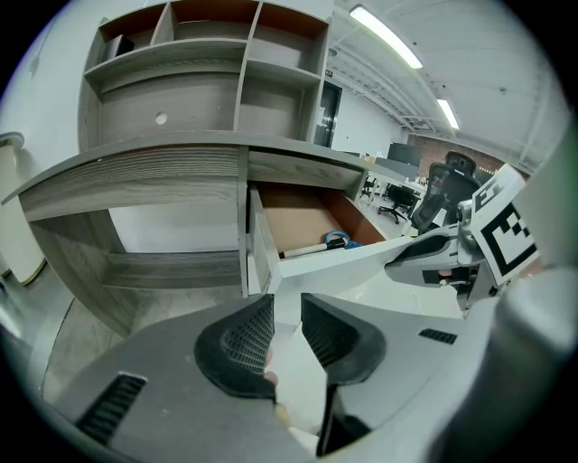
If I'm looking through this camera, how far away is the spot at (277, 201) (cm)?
About 26.7 centimetres.
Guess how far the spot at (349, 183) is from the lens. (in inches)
About 9.5 inches.
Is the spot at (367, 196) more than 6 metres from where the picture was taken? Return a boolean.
False
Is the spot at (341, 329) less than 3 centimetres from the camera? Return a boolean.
False
